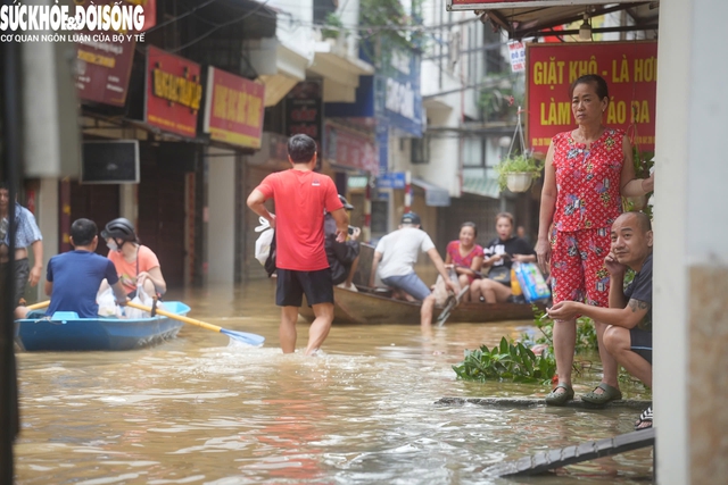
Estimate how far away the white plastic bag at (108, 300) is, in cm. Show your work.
Edge pixels: (110, 286), (110, 317)
Real span ~ 28.9 cm
Apparent span = 317 - 286 = 31 px
Focal length ~ 1070 px
Depth = focal length * real span / apparent span = 1070 * 28.9 / 31 = 997.5 cm
